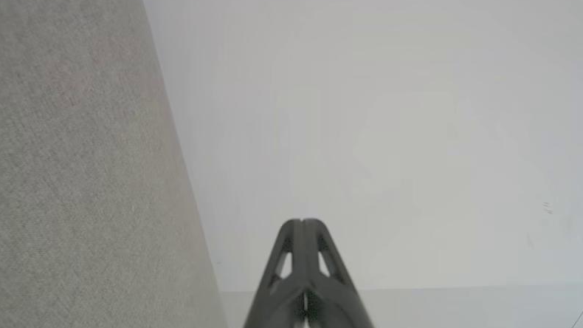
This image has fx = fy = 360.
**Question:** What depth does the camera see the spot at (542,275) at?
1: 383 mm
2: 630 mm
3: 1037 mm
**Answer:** 2

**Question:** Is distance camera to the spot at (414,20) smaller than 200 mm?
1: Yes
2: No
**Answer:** 2

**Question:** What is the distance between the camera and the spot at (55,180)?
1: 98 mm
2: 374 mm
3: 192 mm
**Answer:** 3

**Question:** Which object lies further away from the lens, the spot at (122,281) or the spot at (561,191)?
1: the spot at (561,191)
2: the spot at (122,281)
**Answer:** 1

